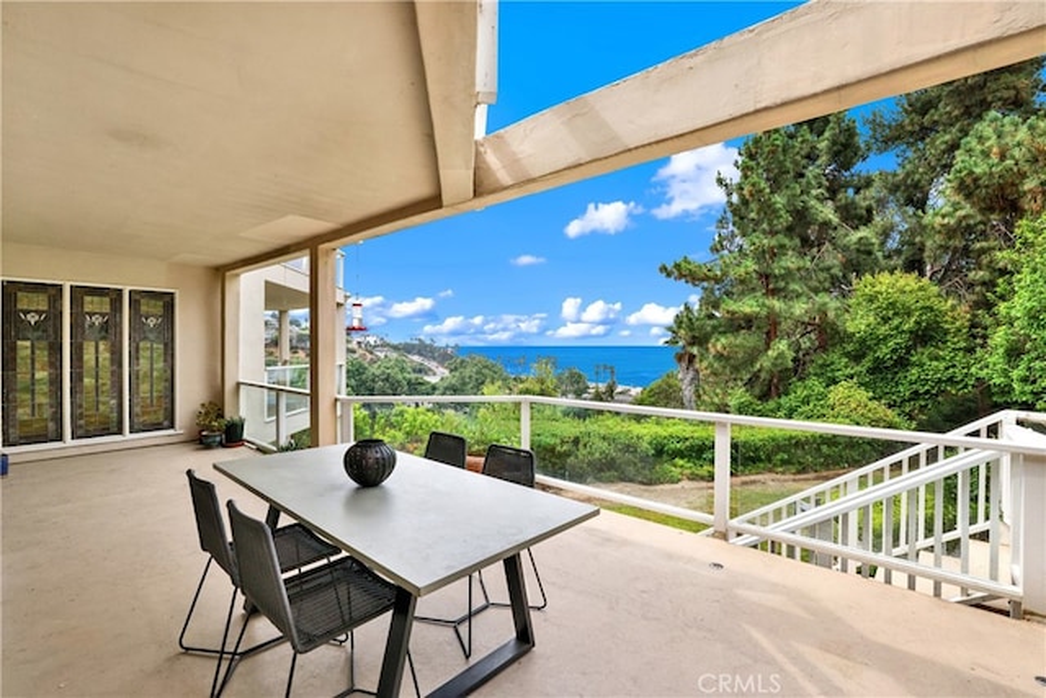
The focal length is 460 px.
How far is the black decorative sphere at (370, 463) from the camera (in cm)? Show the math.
Endpoints: (343, 461), (396, 461)
Physical size: about 25.7 cm
Size in pixels = 396 - 343 = 53 px
Distance from the camera = focal length * physical size / size in pixels = 460 * 25.7 / 53 = 223.1 cm
